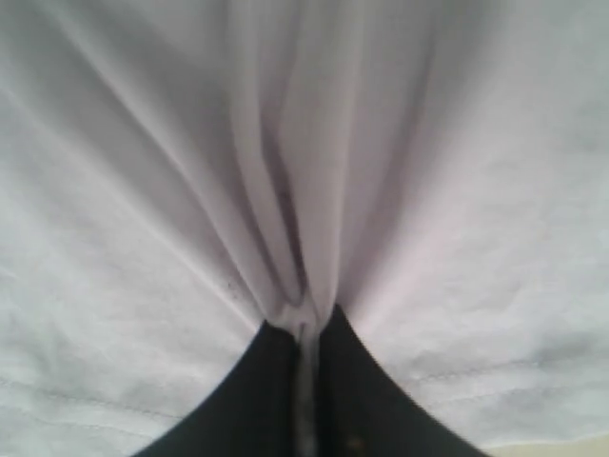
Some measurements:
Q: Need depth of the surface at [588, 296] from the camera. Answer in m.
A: Roughly 0.144 m from the viewpoint.
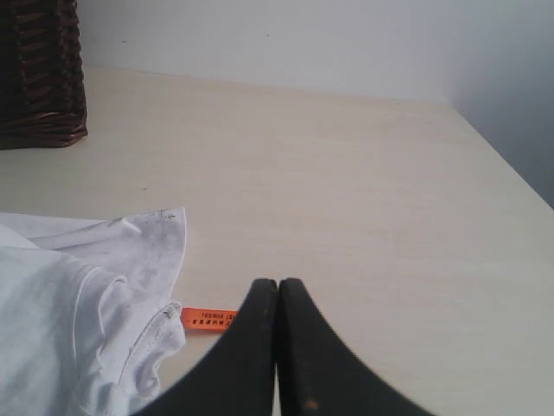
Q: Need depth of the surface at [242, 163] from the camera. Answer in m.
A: Roughly 0.519 m from the viewpoint.
